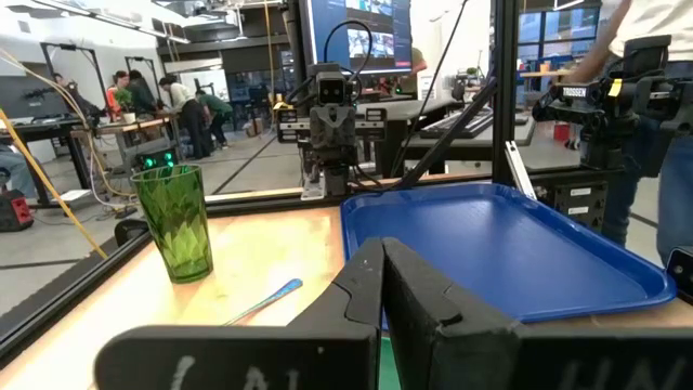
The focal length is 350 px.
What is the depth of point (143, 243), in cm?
63.1
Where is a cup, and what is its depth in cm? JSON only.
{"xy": [169, 189], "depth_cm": 46.3}
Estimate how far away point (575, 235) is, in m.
0.50
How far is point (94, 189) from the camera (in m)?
3.67
